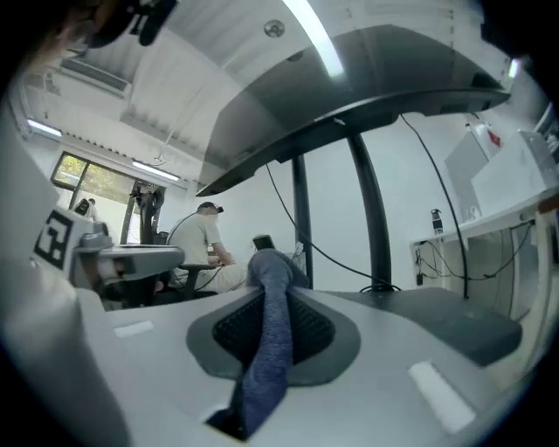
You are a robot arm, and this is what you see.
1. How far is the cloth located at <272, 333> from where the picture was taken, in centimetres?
7.2cm
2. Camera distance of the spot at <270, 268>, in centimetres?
10.3cm
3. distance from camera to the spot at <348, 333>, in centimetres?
4.5cm
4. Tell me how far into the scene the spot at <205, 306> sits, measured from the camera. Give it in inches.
2.5in
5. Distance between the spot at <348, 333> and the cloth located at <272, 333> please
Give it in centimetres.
5.1cm
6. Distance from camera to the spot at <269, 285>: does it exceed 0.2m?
no
